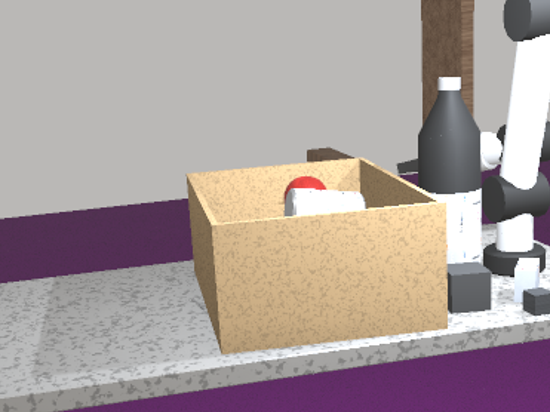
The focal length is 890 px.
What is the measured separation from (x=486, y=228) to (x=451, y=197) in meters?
0.453

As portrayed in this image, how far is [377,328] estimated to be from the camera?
3.807 ft

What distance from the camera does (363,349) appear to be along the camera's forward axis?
3.735 ft

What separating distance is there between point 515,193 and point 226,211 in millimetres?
463

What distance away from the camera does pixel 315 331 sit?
1146mm

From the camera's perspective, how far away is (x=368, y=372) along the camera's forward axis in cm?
285.9

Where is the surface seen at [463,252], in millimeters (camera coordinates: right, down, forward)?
(268, 67, 1283)

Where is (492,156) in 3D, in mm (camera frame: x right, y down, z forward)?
(386, -86, 1613)

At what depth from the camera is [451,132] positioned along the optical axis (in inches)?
49.24

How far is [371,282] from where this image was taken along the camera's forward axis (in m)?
1.147

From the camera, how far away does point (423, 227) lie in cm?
114.4

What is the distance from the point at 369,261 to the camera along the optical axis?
1141 mm

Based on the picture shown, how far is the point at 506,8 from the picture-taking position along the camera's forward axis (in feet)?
4.280

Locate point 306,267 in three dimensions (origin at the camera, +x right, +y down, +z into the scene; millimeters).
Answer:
(39, 78, 1127)
